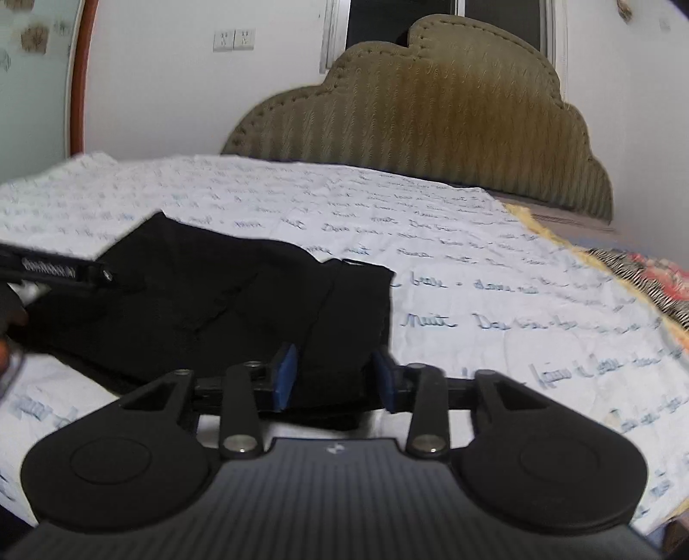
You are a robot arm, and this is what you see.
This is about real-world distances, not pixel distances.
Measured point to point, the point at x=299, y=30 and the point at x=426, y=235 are 111.8 cm apart.
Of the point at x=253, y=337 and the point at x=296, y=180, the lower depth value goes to the point at x=253, y=337.
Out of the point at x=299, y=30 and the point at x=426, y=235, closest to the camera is the point at x=426, y=235.
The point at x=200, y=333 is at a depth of 17.2 cm.
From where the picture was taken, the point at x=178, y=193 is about 53.6 cm away.
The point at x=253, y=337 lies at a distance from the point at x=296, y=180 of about 57.9 cm.
